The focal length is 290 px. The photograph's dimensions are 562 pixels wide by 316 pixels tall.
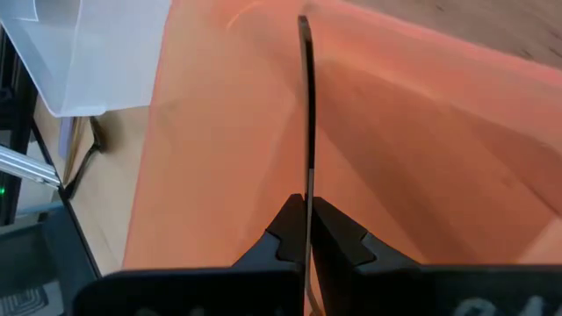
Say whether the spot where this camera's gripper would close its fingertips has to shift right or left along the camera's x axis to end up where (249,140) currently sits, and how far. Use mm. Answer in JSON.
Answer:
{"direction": "left", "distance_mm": 31}

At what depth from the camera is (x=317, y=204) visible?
96mm

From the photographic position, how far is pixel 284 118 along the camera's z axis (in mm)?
145

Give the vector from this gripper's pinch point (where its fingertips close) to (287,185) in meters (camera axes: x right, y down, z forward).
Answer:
(-0.010, -0.004, 0.041)

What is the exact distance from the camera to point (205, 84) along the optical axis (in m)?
0.17

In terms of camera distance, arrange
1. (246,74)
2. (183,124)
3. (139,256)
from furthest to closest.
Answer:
(139,256) → (183,124) → (246,74)

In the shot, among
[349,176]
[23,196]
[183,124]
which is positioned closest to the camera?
[349,176]

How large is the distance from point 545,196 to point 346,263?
0.07m

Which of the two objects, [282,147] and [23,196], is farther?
[23,196]

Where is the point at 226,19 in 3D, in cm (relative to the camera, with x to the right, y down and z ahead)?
(-3.3, -7.7, 15.8)

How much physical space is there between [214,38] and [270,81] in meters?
0.05

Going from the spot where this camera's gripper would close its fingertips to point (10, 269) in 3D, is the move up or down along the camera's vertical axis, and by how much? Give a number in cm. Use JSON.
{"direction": "down", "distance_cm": 49.0}

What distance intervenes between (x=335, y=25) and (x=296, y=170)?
0.07 metres

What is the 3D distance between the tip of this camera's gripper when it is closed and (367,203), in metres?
0.03

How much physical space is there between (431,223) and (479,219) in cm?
1.6

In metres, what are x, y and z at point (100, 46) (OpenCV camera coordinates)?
(-0.086, -0.052, 0.130)

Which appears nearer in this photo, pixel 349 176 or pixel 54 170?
pixel 349 176

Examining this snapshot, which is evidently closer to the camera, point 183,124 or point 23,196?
point 183,124

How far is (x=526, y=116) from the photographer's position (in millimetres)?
90

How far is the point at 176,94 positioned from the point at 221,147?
0.06 m

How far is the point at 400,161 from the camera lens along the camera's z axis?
0.377 ft

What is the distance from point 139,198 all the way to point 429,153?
0.23m

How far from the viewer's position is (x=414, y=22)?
105 mm

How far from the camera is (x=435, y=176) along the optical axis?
0.11 m

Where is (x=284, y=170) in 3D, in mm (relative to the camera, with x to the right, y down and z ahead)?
(-1, 7, 150)

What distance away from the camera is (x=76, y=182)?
1.054 ft

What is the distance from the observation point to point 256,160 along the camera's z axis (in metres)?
0.16
